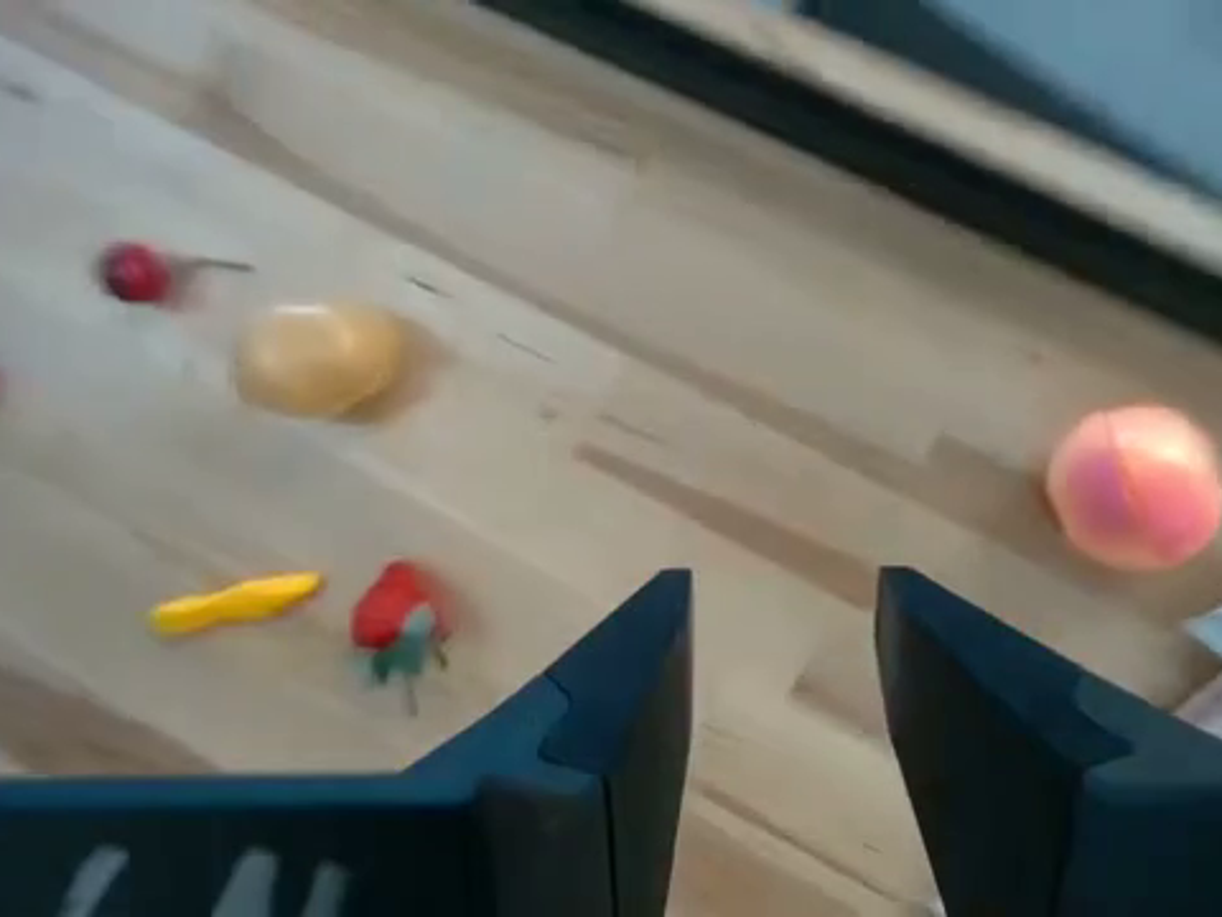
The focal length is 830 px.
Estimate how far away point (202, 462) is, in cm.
33.5
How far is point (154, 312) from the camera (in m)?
0.340
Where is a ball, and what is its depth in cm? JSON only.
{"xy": [1134, 485], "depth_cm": 25.4}
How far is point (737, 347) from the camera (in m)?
0.314
